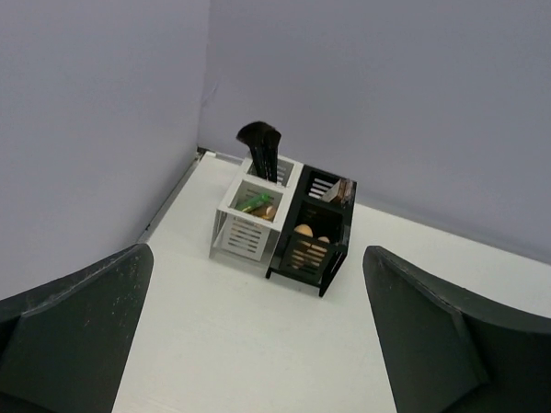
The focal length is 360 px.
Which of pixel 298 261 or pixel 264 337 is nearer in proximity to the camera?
pixel 264 337

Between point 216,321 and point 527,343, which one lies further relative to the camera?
point 216,321

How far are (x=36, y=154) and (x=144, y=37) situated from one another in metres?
0.226

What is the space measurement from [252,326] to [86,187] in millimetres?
320

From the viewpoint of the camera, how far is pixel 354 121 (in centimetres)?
74.3

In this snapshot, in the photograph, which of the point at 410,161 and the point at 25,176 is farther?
the point at 410,161

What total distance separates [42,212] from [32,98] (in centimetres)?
12.8

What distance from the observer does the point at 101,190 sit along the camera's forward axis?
49.9 cm

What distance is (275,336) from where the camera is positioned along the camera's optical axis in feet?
1.860

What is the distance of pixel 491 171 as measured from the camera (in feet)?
2.433

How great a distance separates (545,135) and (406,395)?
750 mm

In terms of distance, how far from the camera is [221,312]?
57.7 cm

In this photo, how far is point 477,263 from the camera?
0.776 m

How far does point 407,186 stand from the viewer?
820 mm

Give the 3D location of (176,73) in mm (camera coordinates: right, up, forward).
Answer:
(-170, 228, 613)

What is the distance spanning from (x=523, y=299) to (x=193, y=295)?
0.657 m

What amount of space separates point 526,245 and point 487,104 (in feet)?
1.307

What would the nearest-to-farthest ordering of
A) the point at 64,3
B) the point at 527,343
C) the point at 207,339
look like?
the point at 527,343, the point at 64,3, the point at 207,339

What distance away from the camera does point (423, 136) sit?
0.726m

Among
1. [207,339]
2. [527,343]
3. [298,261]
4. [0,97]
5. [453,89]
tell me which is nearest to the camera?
[527,343]

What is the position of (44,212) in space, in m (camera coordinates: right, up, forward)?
(-0.258, -0.006, 0.394)

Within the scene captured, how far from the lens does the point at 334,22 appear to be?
62.1 cm

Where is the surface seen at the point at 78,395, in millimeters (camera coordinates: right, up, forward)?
(-52, -50, 92)
